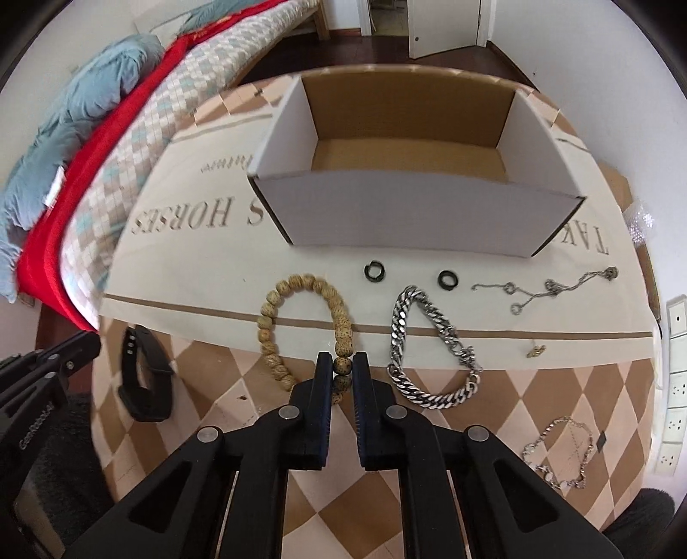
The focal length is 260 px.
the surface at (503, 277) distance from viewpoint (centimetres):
16
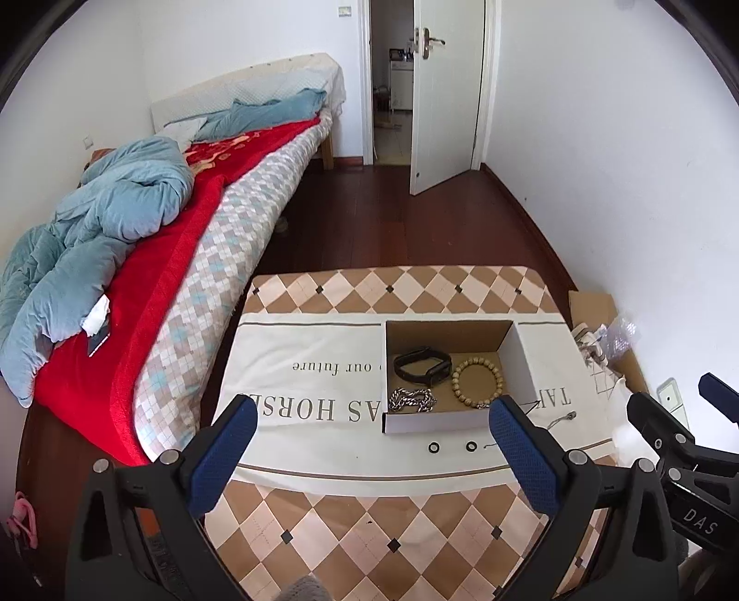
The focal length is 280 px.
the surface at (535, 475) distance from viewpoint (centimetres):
7
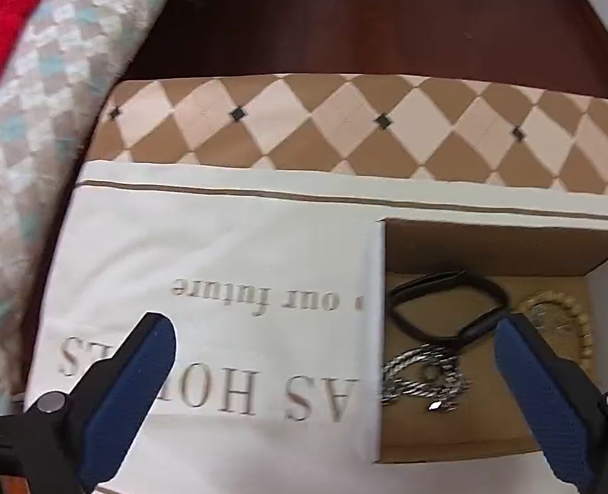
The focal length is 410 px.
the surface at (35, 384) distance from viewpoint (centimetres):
24
